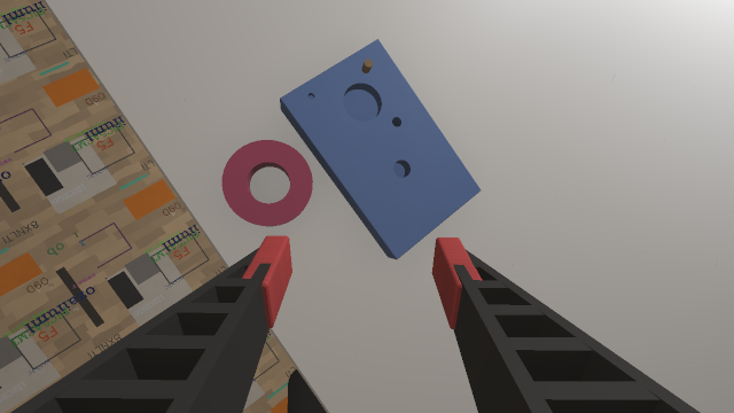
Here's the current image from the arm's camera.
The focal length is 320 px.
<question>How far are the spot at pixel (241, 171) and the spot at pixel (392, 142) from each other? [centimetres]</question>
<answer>12.1</answer>
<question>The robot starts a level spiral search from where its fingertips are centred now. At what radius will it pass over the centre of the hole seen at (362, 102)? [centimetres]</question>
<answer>11.6</answer>
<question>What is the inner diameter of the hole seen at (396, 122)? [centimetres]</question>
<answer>0.8</answer>
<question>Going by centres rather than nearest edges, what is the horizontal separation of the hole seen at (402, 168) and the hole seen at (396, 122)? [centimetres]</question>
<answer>3.9</answer>
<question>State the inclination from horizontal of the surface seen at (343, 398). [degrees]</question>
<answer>0</answer>
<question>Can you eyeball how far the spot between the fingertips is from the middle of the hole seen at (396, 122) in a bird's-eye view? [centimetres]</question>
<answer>11.5</answer>
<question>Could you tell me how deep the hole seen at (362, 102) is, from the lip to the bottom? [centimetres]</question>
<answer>1.2</answer>
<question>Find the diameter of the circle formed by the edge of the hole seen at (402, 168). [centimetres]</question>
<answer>1.5</answer>
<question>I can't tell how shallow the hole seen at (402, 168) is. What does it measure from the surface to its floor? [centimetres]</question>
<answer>1.3</answer>
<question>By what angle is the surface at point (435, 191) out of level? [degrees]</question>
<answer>0</answer>
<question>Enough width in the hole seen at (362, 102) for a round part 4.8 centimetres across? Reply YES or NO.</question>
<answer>NO.</answer>
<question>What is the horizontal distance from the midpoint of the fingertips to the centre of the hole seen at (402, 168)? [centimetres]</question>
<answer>8.7</answer>
